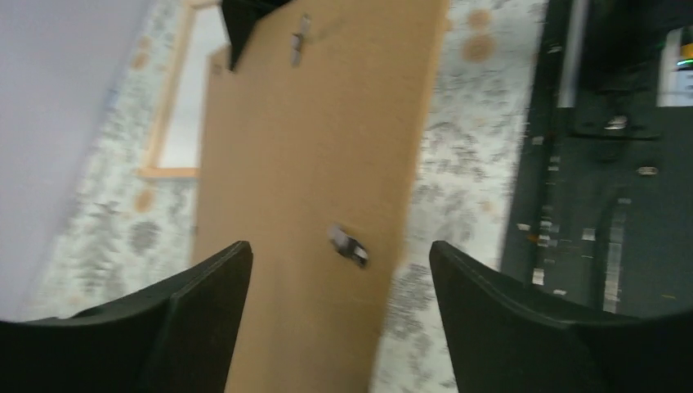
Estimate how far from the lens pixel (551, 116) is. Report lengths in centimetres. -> The depth is 36.6 centimetres.
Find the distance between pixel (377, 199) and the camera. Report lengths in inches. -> Approximately 4.3 inches.
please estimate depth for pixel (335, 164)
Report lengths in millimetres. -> 132 millimetres, roughly.
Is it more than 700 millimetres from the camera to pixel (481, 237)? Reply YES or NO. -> NO
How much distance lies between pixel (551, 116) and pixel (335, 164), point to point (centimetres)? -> My estimate is 32.8 centimetres.
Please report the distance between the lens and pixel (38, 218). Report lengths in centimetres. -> About 58.8 centimetres from the camera.
